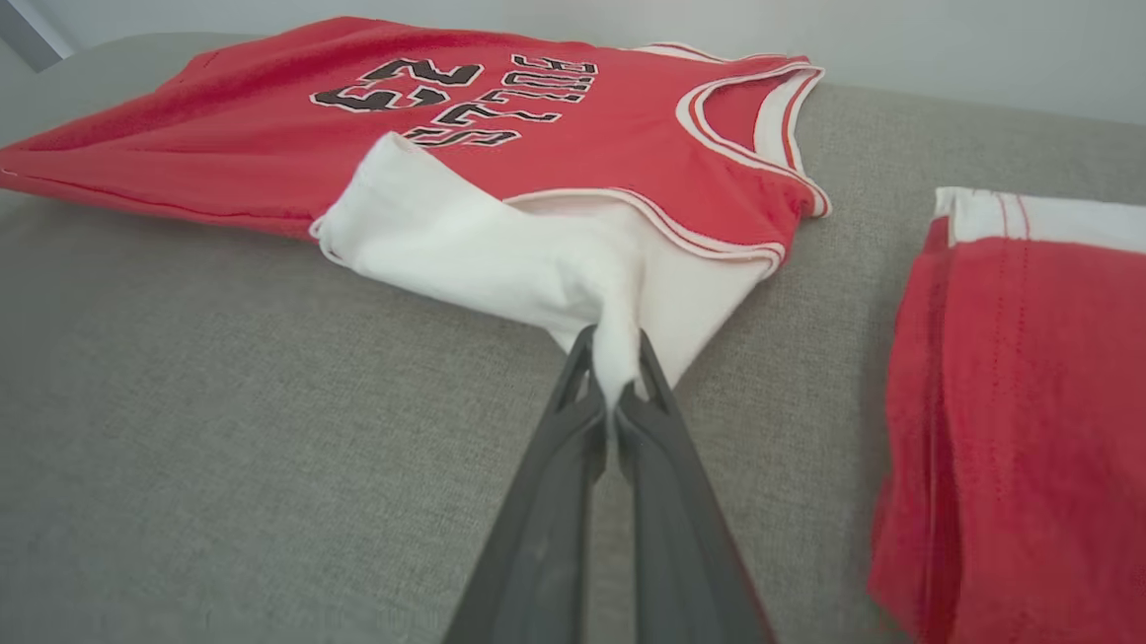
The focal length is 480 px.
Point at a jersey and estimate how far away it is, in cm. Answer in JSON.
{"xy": [547, 117], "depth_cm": 25.5}
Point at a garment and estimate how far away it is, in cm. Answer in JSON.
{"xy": [1069, 524], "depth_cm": 9.8}
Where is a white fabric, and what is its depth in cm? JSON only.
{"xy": [437, 243], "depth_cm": 14.5}
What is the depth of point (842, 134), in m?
0.249
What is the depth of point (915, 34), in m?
0.376
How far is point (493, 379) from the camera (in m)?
0.168
